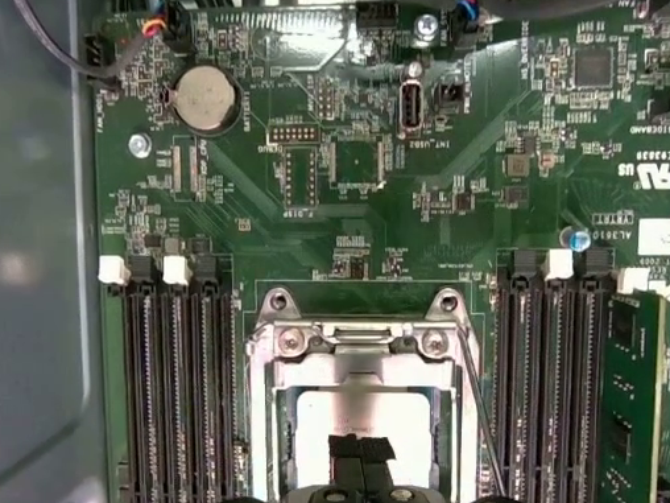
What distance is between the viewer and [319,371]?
16.8 centimetres

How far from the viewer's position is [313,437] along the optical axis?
169 millimetres

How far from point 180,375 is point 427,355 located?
8.4 centimetres

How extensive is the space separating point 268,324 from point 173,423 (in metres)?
0.049

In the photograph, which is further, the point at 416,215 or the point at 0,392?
the point at 416,215

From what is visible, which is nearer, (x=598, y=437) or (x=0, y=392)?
(x=0, y=392)

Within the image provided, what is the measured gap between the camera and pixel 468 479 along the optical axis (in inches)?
6.83

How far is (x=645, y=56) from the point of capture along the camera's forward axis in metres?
0.162

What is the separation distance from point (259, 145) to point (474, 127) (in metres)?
0.070

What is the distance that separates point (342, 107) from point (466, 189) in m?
0.048

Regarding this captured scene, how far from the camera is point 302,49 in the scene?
0.552ft

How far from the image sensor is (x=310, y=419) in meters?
0.168

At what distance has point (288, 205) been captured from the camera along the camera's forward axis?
172mm

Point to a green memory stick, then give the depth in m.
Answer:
[633,405], 0.148 m

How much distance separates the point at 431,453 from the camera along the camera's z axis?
169 mm

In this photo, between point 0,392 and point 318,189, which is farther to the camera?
point 318,189

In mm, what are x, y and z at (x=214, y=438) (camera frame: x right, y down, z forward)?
(-42, 65, 178)

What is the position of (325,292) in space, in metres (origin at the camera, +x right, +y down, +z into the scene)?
(-0.003, 0.014, 0.174)

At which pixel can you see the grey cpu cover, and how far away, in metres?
(355, 341), 0.169 metres
